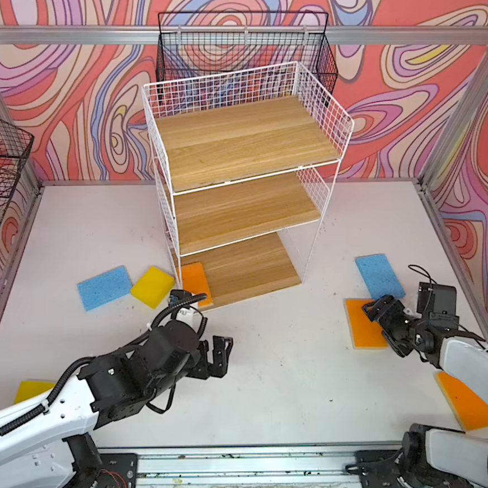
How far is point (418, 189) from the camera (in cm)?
126.1
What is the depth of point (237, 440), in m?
0.790
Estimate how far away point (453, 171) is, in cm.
116.3
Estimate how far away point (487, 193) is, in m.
1.013
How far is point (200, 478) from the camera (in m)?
0.758
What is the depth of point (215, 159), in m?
0.695
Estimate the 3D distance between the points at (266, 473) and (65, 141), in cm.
94.9
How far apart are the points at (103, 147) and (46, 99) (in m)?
0.196
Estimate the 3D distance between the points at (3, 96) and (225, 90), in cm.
61.7
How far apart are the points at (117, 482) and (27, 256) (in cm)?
60.7
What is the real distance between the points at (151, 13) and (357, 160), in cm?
71.5
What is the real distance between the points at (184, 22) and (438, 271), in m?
0.874
